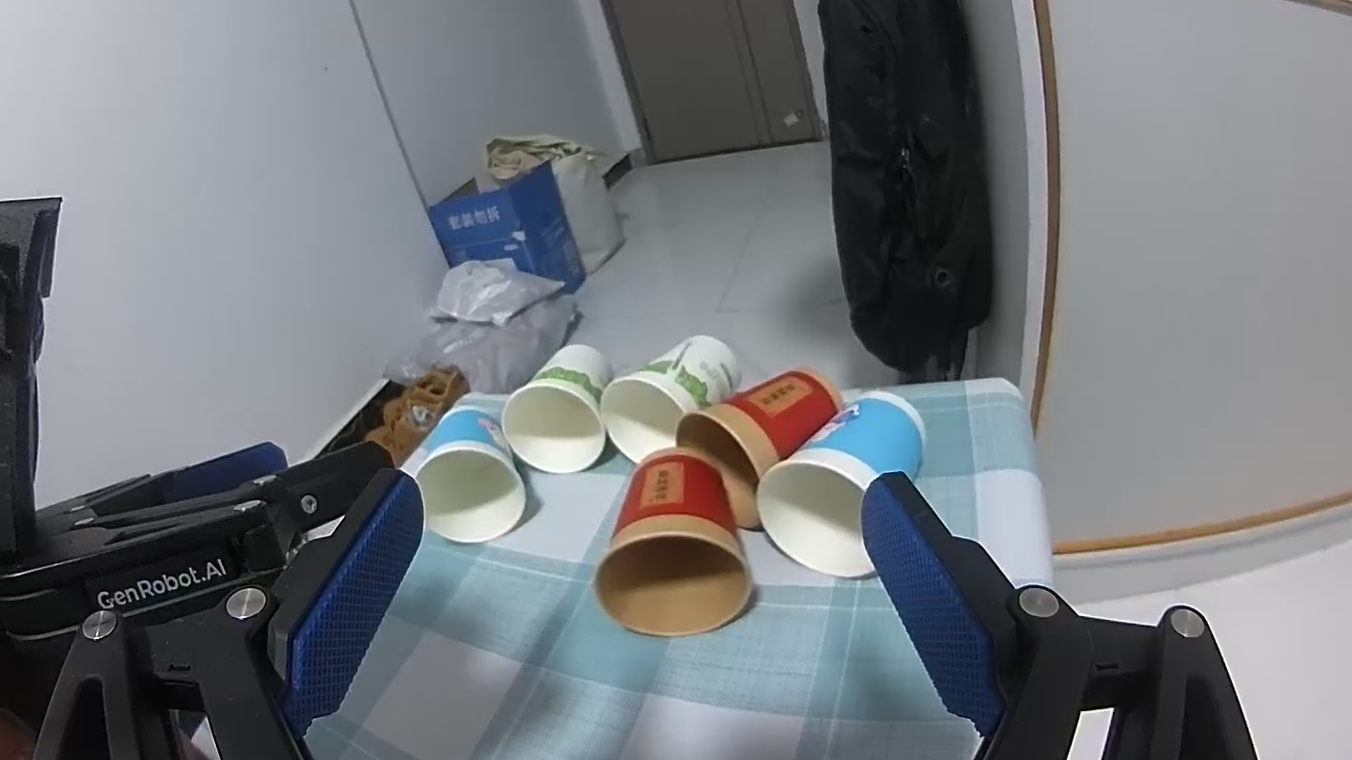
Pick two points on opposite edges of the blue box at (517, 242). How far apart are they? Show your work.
Actual size ~ 32.7 cm
Edges: (457, 264), (567, 224)
Size in the image = sqrt((567 - 457)**2 + (264 - 224)**2) = 117 px
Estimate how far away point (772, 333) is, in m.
1.27
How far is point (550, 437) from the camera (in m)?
0.40
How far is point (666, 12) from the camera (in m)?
2.41
